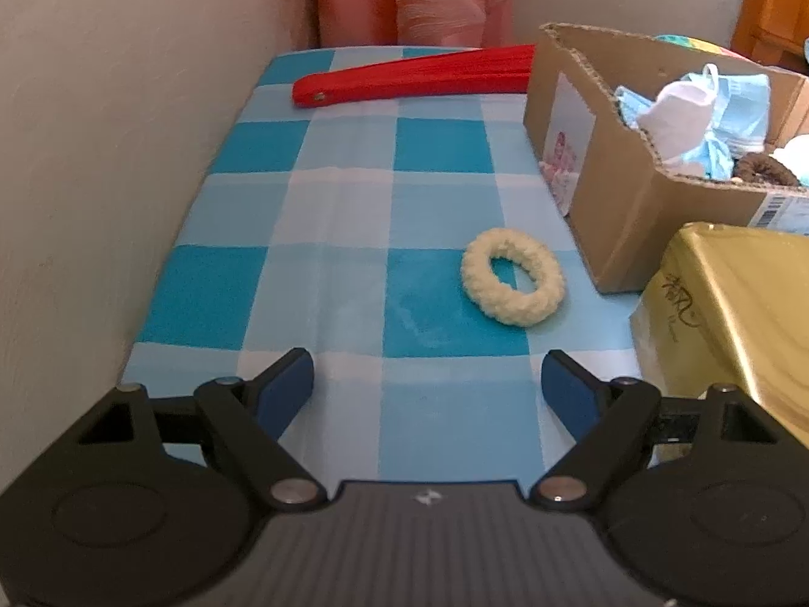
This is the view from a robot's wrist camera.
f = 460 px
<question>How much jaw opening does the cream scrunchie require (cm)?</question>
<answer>5</answer>
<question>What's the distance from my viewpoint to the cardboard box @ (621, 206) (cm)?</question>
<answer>16</answer>
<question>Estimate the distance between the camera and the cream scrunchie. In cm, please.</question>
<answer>17</answer>
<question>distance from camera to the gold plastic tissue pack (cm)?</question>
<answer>11</answer>
